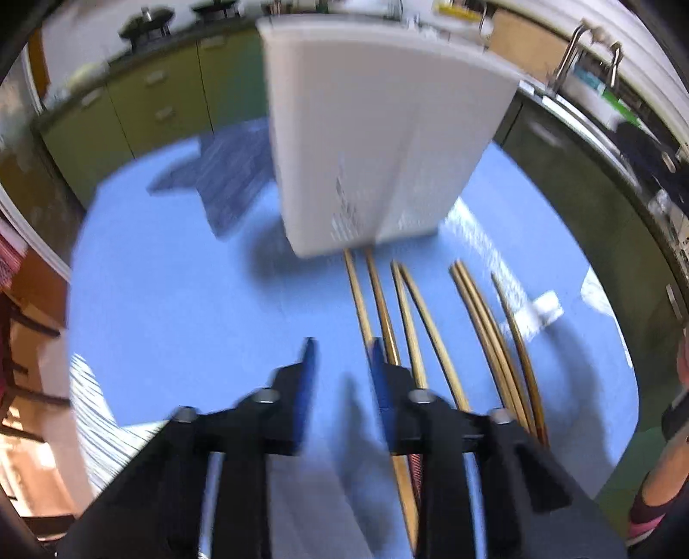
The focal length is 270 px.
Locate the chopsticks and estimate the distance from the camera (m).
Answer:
[430, 327], 0.183 m

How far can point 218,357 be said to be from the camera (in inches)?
6.33

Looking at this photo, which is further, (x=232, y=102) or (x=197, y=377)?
(x=232, y=102)

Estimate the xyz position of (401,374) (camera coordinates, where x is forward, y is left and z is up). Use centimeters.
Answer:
(9.5, -2.2, -3.5)

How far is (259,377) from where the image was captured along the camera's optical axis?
158 mm

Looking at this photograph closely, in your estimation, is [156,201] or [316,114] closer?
[316,114]

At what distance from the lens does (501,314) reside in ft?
0.643

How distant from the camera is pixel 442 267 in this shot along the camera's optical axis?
0.212 metres

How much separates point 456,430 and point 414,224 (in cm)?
17.1

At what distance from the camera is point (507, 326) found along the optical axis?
0.190 meters

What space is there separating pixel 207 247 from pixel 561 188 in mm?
789

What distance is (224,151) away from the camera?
267 mm

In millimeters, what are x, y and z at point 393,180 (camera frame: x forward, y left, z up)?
(152, -32, 62)

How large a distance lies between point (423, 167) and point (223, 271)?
0.530 ft

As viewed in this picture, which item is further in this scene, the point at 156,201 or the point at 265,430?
the point at 156,201

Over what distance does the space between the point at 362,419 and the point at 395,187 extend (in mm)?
148

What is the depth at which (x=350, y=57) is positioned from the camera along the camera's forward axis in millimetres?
76

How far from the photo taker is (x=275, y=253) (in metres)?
0.203
